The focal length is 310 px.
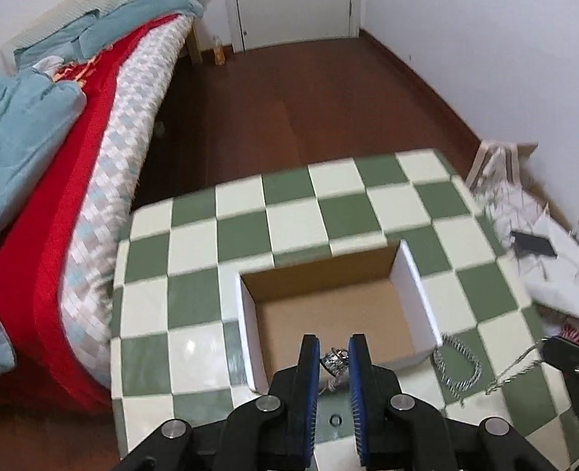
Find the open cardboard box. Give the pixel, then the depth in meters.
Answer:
[419, 296], 0.281 meters

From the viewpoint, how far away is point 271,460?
0.06 m

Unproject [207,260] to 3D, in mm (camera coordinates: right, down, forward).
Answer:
(-113, 33, 412)

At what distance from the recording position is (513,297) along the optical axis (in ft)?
1.07

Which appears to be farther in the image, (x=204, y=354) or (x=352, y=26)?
(x=352, y=26)

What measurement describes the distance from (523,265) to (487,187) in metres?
0.24

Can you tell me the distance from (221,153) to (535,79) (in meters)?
1.22

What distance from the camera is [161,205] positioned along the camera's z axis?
0.49m

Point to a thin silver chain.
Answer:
[513,371]

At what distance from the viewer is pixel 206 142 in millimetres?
1312

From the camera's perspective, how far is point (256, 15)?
1765 mm

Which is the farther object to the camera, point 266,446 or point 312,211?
point 312,211

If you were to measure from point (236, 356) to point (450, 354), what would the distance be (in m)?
0.25

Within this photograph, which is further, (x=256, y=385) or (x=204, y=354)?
(x=204, y=354)

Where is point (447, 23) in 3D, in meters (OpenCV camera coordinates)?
(0.655, -0.976, 1.003)

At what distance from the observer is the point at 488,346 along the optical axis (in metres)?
0.30

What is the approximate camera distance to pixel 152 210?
1.581ft

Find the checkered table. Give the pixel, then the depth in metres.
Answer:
(290, 218), 0.437 metres

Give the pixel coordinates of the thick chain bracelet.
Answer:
(460, 366)

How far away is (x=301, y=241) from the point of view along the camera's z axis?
414 millimetres

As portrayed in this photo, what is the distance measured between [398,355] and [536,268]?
0.57m
